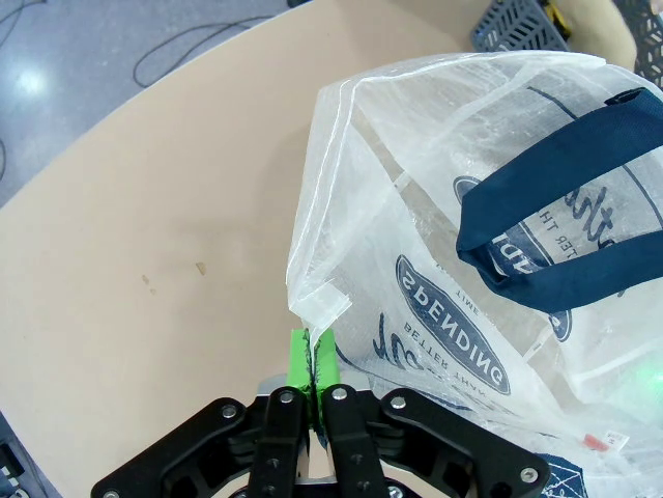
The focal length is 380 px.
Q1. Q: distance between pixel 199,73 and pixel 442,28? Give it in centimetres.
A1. 26.2 cm

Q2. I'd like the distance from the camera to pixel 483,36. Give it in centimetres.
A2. 32.8 cm

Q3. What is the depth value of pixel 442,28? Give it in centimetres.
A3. 34.5 cm

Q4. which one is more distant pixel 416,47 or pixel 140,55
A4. pixel 140,55

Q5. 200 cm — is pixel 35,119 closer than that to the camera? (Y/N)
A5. Y

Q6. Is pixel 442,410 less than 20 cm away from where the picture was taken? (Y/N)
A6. Y

